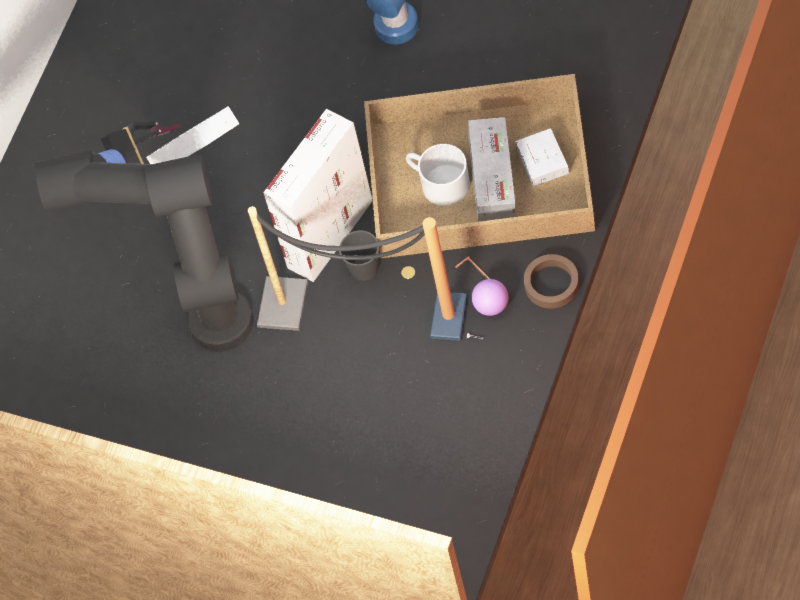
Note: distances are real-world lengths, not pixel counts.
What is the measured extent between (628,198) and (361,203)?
3.223 feet

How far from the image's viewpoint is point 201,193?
455.1cm

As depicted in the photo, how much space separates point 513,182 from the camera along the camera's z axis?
4936 mm

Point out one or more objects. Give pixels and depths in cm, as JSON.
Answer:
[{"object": "box", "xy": [542, 157], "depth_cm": 492.0}]

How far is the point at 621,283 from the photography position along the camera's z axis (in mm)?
5619

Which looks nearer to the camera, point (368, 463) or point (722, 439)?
point (368, 463)

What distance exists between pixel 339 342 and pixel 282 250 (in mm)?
201

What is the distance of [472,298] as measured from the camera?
4.785m

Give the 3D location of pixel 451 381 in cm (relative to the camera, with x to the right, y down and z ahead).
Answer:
(9.3, 14.7, 475.9)

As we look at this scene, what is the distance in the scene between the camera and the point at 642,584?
4.674 meters

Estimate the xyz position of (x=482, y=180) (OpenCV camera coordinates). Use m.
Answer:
(0.152, -0.220, 4.856)

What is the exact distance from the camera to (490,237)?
4860 millimetres

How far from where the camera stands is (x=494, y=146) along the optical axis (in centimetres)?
489.0

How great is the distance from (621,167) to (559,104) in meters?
0.183

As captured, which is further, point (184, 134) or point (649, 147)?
point (649, 147)

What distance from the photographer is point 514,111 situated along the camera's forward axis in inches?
197.21

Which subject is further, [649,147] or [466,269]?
[649,147]

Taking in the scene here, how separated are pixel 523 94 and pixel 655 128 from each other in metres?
0.872
